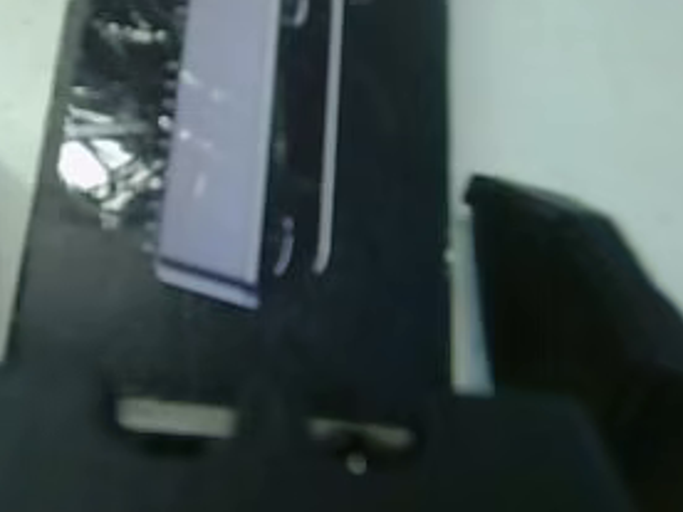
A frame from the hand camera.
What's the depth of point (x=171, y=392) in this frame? 87 millimeters
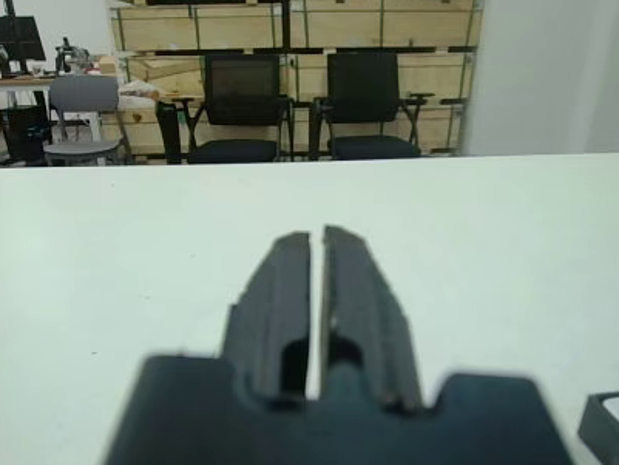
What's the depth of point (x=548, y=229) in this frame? 424 millimeters
